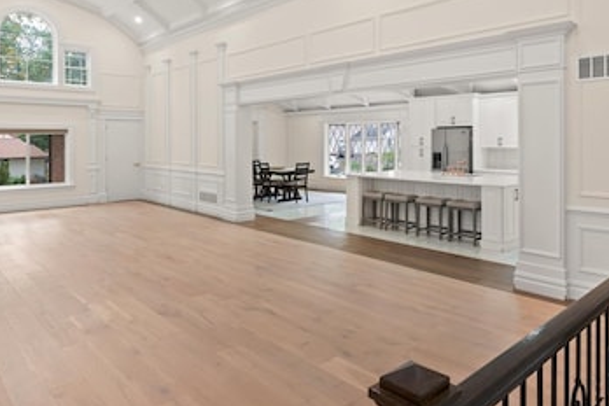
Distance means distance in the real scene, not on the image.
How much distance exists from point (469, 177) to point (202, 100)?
18.9ft

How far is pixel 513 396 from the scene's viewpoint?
301 centimetres

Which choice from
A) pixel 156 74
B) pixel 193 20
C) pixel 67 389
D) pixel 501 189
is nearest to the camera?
pixel 67 389

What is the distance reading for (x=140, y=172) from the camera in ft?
41.5

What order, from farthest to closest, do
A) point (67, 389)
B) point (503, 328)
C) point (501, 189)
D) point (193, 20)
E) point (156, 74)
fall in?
1. point (156, 74)
2. point (193, 20)
3. point (501, 189)
4. point (503, 328)
5. point (67, 389)

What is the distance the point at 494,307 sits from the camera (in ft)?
14.1

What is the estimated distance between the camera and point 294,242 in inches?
287

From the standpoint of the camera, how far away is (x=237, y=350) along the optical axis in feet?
12.0

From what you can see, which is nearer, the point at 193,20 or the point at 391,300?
the point at 391,300

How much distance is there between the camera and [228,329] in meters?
4.05

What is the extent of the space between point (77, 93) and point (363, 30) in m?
8.11

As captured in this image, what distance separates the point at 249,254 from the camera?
21.6 feet

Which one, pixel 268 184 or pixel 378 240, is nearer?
pixel 378 240

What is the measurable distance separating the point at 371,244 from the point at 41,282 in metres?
4.06

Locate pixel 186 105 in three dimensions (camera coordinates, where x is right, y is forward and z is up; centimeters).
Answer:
(-254, 1055, 219)

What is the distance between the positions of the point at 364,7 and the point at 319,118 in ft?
28.6

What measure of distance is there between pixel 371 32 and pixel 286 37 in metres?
2.00

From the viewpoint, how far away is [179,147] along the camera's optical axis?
10.9 metres

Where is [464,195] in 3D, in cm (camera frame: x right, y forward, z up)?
(251, 715, 14)

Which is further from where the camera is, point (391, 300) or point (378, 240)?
point (378, 240)

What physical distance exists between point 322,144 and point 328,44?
8051 millimetres

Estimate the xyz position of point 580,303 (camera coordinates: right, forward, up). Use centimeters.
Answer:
(93, 154, -33)

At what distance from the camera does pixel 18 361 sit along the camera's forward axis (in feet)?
12.0
